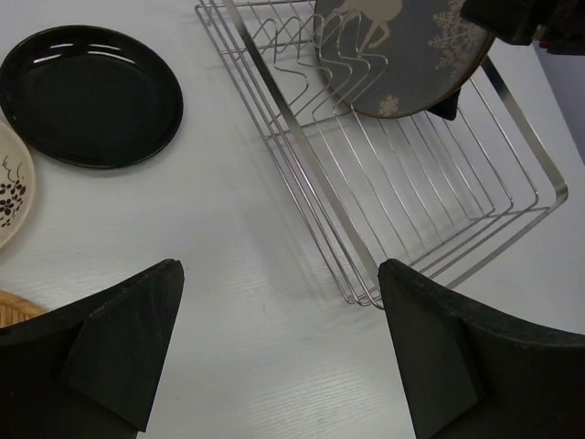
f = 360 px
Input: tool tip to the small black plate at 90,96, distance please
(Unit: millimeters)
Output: 298 mm
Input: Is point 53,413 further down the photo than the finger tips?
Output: yes
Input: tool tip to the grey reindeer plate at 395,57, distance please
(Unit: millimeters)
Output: 333 mm
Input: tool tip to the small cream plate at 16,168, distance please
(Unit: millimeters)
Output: 268 mm
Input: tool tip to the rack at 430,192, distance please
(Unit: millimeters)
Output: 385 mm
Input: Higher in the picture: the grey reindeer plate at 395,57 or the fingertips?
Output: the grey reindeer plate at 395,57
